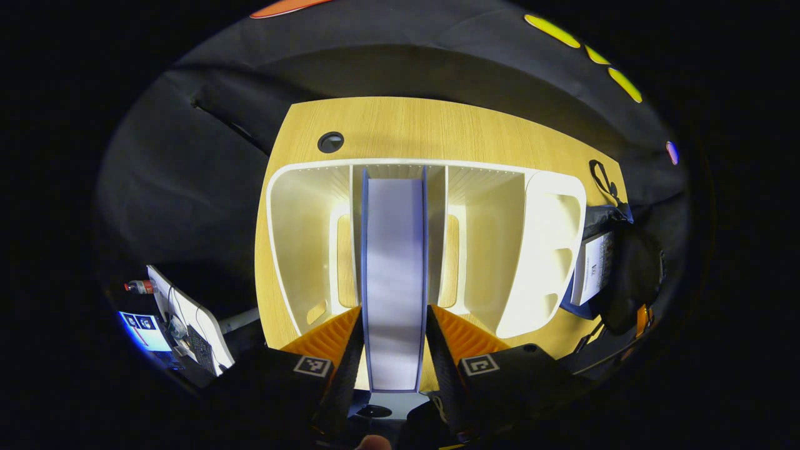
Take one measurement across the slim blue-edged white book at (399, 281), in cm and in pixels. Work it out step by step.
Real size ≈ 4.5 cm
Edge pixels: (360, 281), (427, 281)
Size in the image = 427 - 360 = 67 px
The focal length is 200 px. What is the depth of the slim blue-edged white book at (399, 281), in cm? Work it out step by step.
Depth = focal length · real size / size in the image = 200 · 4.5 / 67 = 13.4 cm
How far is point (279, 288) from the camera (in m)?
0.310
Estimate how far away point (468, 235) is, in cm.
32.4
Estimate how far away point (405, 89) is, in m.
0.326
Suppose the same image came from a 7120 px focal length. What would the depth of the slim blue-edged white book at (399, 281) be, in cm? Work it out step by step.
Depth = focal length · real size / size in the image = 7120 · 4.5 / 67 = 478.2 cm
